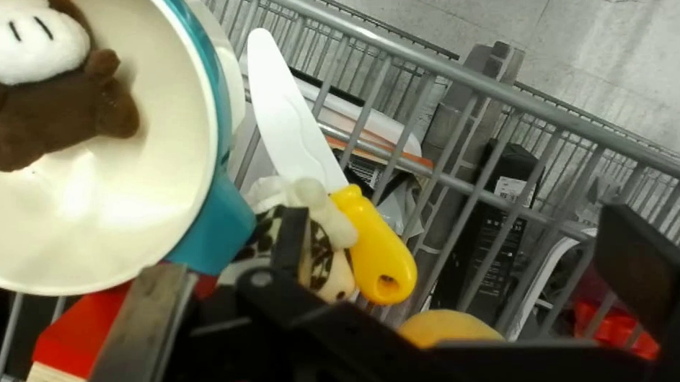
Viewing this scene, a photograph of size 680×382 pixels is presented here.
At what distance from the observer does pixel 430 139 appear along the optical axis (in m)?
0.792

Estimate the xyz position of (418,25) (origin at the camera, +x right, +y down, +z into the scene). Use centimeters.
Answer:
(13.8, -29.0, 91.0)

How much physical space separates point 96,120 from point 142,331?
0.140 meters

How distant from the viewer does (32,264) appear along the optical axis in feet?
0.678

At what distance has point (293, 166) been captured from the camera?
231mm

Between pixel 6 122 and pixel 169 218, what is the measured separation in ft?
0.228

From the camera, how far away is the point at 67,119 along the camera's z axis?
208 mm

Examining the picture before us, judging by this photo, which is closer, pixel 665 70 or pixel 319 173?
pixel 319 173

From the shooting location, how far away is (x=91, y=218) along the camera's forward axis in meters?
0.238

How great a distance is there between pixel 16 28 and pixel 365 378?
17.9cm

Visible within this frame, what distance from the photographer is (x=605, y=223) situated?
0.505 ft

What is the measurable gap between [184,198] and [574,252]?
2.165 ft

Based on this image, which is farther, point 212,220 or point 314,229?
point 314,229

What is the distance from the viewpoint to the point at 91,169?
240 millimetres

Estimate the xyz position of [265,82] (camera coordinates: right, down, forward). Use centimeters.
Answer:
(-3.2, -4.6, 22.5)

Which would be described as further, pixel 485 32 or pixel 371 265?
pixel 485 32

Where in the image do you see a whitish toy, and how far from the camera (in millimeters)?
(329,217), 217 millimeters

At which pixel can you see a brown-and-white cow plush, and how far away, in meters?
(42, 72), 0.194 meters

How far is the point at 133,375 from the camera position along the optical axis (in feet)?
0.290

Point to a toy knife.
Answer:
[289, 116]
